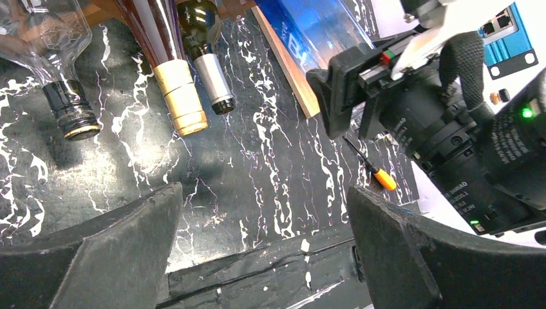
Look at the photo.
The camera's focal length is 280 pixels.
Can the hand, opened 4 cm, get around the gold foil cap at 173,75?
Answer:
Yes.
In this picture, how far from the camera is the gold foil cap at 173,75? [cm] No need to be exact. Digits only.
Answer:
24
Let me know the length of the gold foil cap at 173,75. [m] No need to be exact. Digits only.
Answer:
0.06
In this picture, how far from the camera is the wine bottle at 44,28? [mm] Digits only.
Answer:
227
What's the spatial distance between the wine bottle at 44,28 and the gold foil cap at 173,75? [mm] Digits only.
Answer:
111
